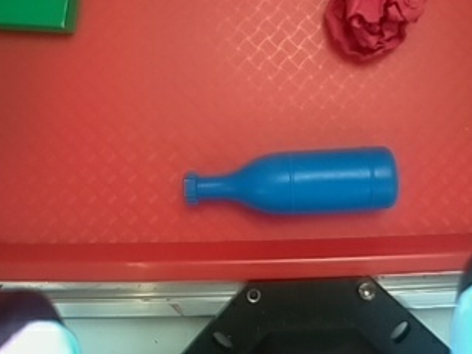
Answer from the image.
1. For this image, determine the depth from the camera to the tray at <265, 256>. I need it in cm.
approx. 27.1 cm
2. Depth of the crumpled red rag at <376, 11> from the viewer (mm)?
approx. 262 mm
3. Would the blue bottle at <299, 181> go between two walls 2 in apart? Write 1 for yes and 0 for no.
1
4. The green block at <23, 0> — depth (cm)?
approx. 27.9 cm
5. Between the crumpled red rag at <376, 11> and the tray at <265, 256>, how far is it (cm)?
approx. 14.2 cm
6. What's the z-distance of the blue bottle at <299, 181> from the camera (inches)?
approx. 10.3 in
